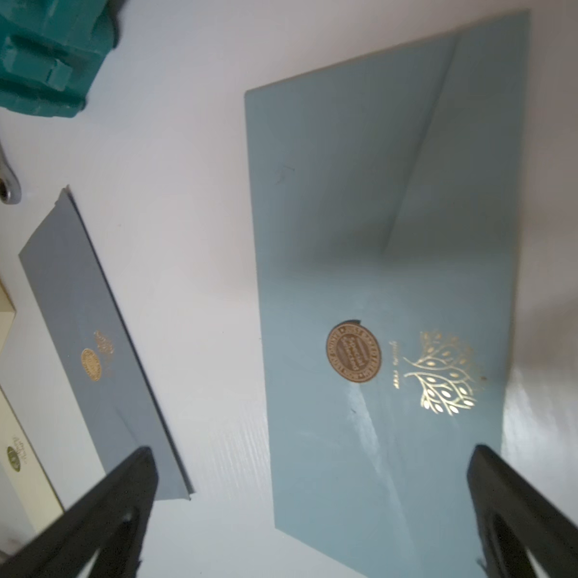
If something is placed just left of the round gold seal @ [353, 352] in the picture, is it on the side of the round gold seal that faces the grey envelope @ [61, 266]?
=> yes
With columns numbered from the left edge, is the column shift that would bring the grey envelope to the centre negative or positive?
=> positive
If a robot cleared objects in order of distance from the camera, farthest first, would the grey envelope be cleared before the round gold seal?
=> yes
